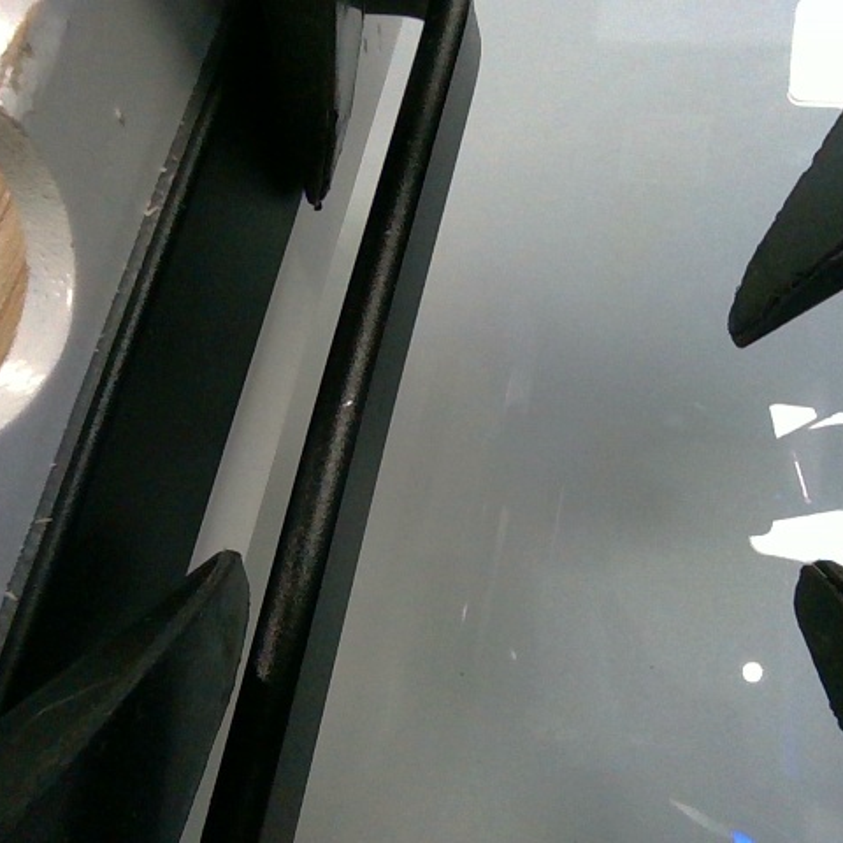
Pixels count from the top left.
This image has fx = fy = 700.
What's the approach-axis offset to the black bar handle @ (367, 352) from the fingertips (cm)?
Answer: 0.9 centimeters
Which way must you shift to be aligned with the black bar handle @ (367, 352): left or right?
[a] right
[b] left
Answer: b
